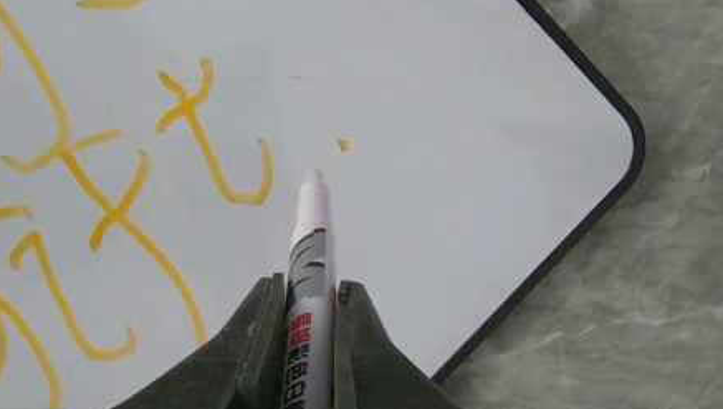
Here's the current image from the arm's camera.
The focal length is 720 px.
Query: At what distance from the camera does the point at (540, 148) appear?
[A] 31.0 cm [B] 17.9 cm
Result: [A]
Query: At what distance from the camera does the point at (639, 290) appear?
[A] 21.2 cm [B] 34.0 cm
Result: [B]
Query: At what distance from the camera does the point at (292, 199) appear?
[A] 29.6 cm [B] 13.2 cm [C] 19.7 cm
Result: [A]
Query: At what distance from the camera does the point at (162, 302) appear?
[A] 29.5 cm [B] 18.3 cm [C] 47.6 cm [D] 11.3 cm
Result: [A]
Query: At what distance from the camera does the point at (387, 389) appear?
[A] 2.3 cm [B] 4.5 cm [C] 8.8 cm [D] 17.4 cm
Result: [C]
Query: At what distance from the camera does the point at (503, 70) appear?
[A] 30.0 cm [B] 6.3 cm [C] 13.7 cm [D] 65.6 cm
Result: [A]
